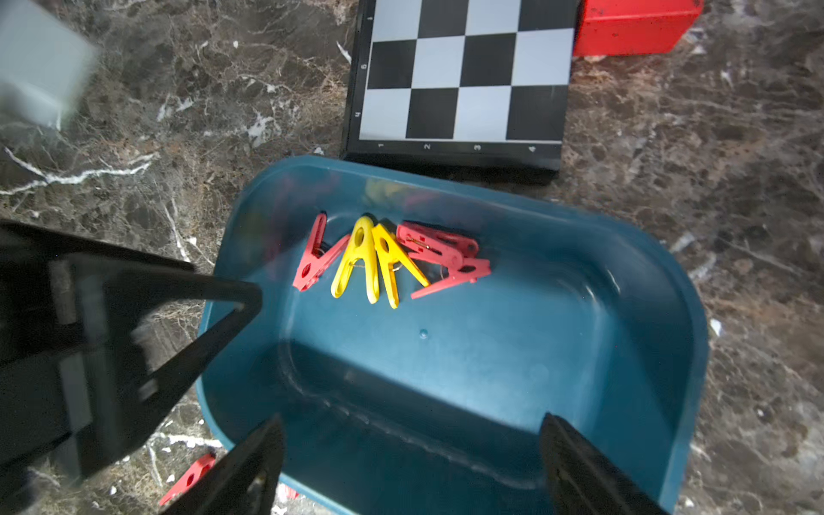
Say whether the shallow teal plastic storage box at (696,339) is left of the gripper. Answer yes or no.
No.
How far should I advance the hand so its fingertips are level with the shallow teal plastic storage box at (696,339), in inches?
1.2
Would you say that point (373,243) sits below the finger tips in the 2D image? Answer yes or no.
No.
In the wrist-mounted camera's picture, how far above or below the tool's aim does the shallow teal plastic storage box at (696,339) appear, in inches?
up by 0.4
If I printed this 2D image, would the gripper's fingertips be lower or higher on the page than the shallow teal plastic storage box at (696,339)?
Lower.
